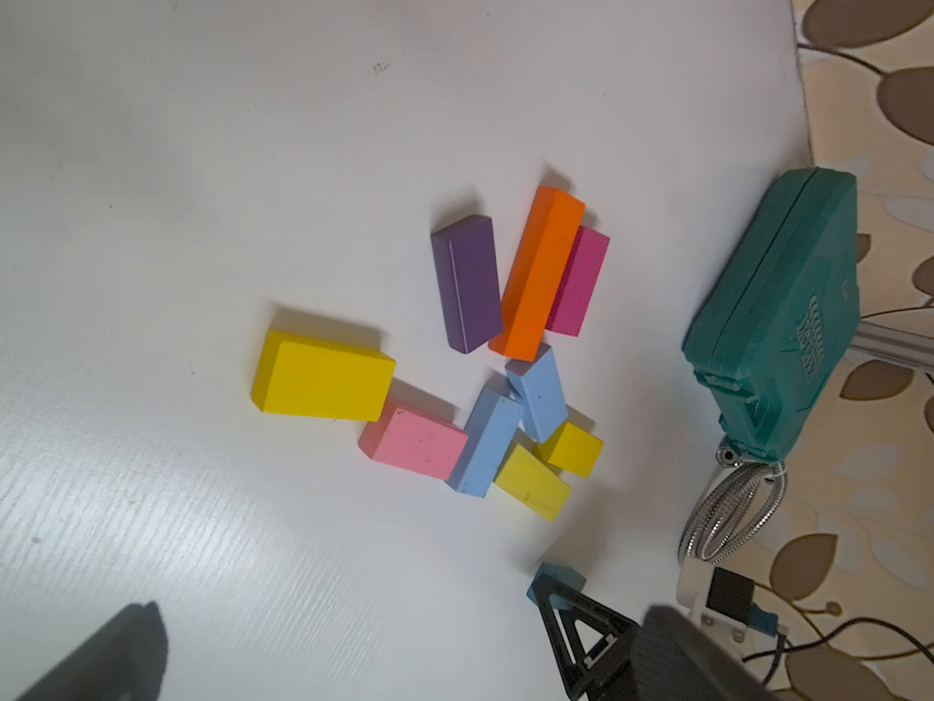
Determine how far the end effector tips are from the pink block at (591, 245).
0.248 metres
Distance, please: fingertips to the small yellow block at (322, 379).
0.126 metres
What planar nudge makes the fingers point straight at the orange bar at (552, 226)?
right 0.082 metres and up 0.024 metres
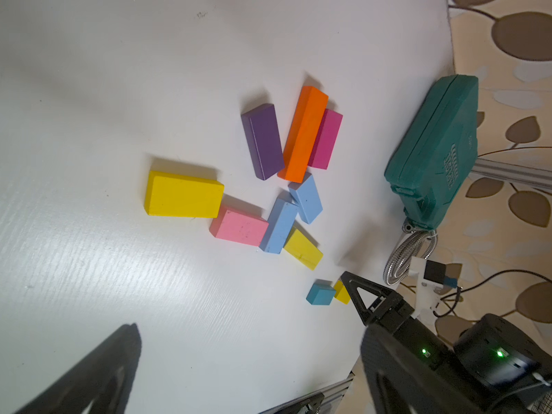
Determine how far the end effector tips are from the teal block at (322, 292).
0.318 metres
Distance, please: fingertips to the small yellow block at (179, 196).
0.118 metres
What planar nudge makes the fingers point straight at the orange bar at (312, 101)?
right 0.061 metres and up 0.071 metres
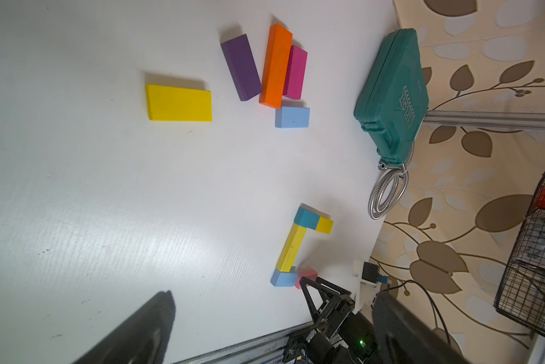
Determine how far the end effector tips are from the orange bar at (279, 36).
0.277 metres
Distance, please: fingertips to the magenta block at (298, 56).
0.288 metres
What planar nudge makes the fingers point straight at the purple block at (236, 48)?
left 0.042 metres and up 0.111 metres
